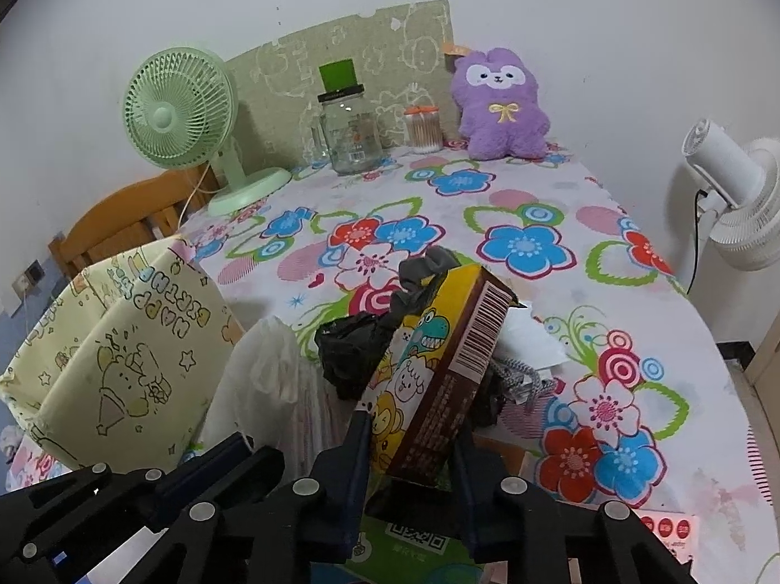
### Assuming x increases rightward, does the green desk fan have a larger x-coordinate than the image's centre pixel?
no

### If a text caption were centered exactly between the purple plush and the green desk fan, on which side of the caption would the purple plush be: right or left?
right

